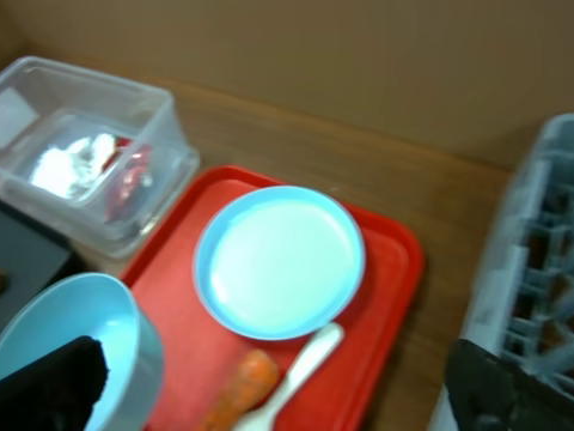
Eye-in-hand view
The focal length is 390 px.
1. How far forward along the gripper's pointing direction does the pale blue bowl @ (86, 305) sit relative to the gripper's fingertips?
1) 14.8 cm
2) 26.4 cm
1
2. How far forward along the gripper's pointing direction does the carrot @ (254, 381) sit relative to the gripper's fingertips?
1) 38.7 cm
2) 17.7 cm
2
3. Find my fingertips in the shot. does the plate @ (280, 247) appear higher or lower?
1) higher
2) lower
1
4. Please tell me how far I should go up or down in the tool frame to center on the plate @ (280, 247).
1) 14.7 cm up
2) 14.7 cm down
2
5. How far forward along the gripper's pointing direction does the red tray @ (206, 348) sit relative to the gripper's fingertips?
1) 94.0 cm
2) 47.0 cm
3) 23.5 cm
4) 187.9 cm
3
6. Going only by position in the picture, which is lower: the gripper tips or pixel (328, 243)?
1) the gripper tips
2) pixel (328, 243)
1
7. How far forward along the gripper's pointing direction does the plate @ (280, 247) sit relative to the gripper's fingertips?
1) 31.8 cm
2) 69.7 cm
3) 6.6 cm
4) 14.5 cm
1
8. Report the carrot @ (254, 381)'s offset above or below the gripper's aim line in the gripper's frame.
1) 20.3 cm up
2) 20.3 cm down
2
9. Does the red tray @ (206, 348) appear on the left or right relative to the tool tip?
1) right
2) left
2
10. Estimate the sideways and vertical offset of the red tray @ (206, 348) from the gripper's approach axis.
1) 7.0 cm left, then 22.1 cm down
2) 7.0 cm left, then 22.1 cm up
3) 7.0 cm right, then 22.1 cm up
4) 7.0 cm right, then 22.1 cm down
1
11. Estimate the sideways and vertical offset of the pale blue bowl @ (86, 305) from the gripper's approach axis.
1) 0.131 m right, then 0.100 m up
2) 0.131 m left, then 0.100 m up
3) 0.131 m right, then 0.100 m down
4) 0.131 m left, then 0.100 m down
4
